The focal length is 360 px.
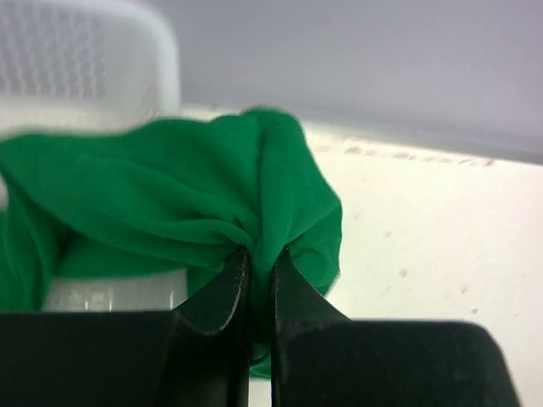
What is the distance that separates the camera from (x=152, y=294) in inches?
9.66

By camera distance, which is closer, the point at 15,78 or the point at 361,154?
the point at 15,78

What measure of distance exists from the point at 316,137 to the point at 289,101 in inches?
2.07

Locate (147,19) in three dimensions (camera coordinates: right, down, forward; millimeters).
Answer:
(-85, -126, 250)

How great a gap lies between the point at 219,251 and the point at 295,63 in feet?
0.76

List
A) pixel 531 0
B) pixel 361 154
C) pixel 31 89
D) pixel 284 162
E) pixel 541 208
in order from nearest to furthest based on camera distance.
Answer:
pixel 284 162, pixel 531 0, pixel 31 89, pixel 361 154, pixel 541 208

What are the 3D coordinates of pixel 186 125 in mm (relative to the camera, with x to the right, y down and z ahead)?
(-38, -35, 162)

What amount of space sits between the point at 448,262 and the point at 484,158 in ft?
0.59

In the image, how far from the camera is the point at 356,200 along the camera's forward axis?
400 millimetres

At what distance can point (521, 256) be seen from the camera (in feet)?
1.54

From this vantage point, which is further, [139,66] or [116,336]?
[139,66]

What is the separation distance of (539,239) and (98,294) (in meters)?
0.55

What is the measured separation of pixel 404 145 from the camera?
0.45 m

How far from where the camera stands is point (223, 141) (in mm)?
153

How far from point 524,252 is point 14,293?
0.56m

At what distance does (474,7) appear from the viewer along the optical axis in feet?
0.88

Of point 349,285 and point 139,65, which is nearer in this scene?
point 139,65

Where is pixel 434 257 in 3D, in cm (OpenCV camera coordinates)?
(19.2, 6.3, 41.6)

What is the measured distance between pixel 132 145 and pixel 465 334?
0.533 feet

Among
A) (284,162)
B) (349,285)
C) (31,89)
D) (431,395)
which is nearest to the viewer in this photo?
(431,395)

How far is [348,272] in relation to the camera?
14.63 inches

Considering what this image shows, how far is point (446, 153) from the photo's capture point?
0.47 metres

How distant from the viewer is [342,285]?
0.36 m
